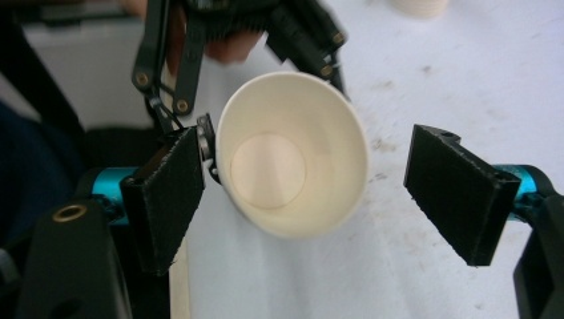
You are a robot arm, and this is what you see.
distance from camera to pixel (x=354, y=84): 29.3 centimetres.
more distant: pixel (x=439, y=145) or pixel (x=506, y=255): Pixel (x=506, y=255).
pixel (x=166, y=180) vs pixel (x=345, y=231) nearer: Pixel (x=166, y=180).
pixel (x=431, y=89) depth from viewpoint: 29.1 centimetres.
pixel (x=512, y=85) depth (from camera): 29.6 centimetres.
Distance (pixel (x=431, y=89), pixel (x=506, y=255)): 16.3 centimetres.
